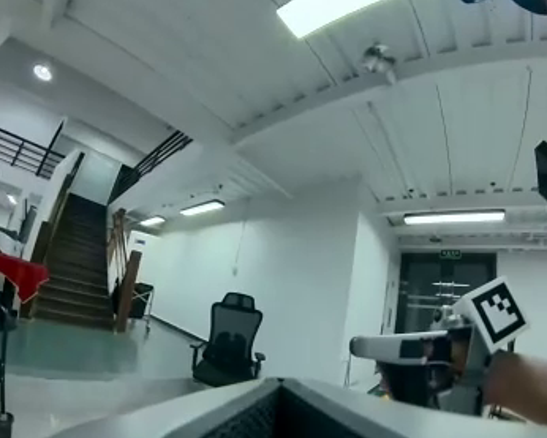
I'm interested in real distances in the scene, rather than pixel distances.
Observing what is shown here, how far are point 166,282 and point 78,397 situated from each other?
3845 mm

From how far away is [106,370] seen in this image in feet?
5.203

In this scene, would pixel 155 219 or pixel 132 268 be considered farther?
pixel 155 219

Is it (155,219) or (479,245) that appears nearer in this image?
(479,245)

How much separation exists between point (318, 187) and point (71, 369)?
3359 mm

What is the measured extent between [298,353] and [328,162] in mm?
2280

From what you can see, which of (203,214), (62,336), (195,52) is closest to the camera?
(195,52)

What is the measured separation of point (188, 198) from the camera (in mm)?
4637

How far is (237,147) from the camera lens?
100.53 inches

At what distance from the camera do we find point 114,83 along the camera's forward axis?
1.762 meters

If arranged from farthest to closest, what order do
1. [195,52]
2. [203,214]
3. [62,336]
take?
[203,214] > [62,336] > [195,52]

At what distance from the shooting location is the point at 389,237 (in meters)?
3.783

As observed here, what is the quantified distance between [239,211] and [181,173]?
123.2 centimetres

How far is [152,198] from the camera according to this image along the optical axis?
4472mm

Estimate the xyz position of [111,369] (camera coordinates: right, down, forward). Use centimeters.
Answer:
(-151.1, 130.7, 166.4)

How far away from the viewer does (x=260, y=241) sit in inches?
139.81

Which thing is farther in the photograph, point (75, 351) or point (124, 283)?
point (124, 283)

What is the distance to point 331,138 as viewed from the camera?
7.995 feet

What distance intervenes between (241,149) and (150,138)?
5.883 meters

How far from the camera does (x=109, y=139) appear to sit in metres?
7.301

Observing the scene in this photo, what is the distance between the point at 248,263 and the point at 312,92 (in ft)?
8.017

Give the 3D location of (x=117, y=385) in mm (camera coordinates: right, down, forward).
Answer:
(-1285, 1280, 1432)

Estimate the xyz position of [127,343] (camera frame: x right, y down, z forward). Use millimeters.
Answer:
(-1937, 1556, 2555)
